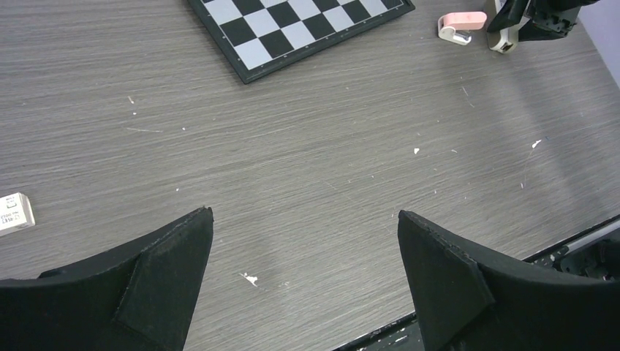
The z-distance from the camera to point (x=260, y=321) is 13 inches.
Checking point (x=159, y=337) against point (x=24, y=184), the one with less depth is point (x=159, y=337).
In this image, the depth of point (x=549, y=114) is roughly 21 inches.
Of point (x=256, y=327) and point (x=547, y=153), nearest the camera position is point (x=256, y=327).
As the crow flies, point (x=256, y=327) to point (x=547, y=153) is 21 inches.
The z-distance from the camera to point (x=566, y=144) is 21 inches.
